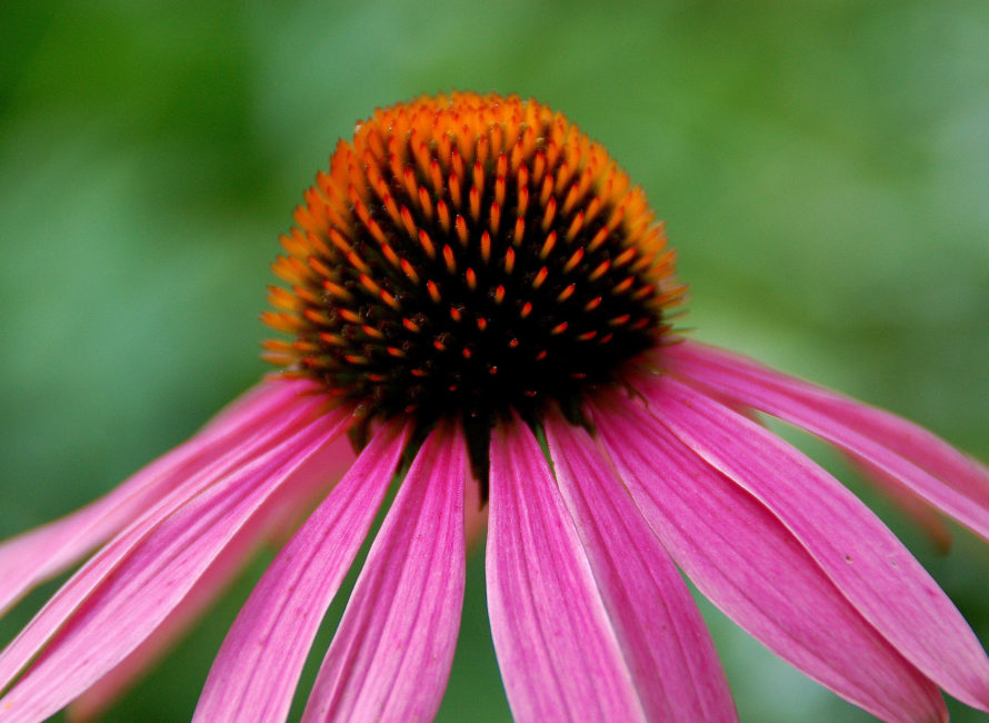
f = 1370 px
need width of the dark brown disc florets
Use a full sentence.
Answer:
The real-world width of the dark brown disc florets is close to 3.1 cm.
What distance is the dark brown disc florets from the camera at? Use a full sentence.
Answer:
From the viewpoint of this photo, the dark brown disc florets is 11.9 cm away.
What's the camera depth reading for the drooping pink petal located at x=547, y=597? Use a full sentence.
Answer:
The distance between the lens and the drooping pink petal located at x=547, y=597 is 9.3 cm.
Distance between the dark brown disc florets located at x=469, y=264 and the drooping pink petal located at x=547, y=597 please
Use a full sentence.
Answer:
The dark brown disc florets located at x=469, y=264 and the drooping pink petal located at x=547, y=597 sit about 3.6 cm from each other.
